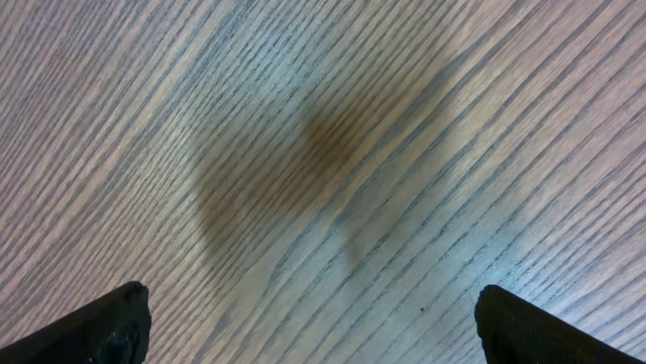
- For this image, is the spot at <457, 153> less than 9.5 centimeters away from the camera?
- No.
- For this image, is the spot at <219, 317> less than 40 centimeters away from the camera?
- Yes.
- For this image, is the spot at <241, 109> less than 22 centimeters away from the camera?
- Yes.
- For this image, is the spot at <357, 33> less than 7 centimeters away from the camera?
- No.
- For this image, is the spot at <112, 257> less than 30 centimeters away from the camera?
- Yes.
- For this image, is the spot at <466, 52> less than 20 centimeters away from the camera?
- Yes.
